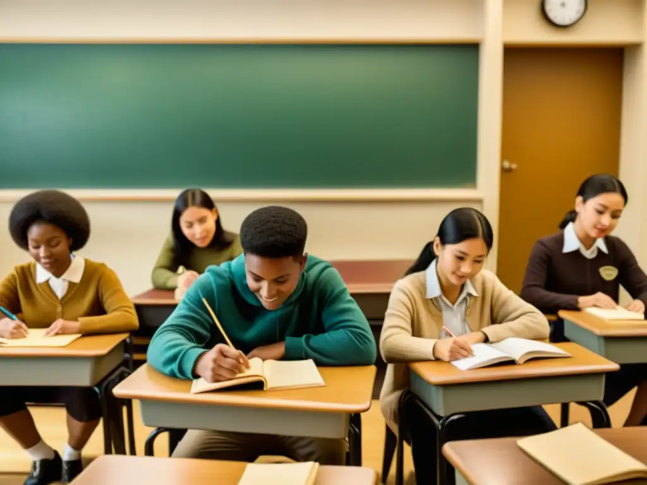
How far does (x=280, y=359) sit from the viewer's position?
156cm

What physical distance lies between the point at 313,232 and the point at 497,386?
245cm

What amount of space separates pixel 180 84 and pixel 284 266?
2.70 m

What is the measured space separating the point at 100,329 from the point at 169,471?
1014mm

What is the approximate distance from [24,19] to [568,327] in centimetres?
377

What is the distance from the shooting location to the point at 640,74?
3766 millimetres

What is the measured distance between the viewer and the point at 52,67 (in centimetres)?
372

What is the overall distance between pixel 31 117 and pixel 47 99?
6.6 inches

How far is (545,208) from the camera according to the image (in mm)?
4090

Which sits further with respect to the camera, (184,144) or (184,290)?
(184,144)

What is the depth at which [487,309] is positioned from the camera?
6.48 ft

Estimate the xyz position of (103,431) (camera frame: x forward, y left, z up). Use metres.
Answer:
(1.93, 0.77, -0.66)

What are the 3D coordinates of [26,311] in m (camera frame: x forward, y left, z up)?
(2.09, 1.12, -0.26)

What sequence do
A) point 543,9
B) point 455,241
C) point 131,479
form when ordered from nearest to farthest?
point 131,479 < point 455,241 < point 543,9

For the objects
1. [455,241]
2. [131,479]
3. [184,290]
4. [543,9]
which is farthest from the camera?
[543,9]

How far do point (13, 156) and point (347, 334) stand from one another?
326 cm

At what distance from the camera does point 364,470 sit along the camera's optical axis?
1.07m

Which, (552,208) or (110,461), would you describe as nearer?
(110,461)

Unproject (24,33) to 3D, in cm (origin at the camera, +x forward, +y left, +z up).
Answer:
(366, 198, 139)

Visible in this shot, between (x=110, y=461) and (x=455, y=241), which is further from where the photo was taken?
(x=455, y=241)

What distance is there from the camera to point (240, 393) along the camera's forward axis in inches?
51.5

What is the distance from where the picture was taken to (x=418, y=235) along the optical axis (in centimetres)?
385

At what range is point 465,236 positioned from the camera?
1.80m
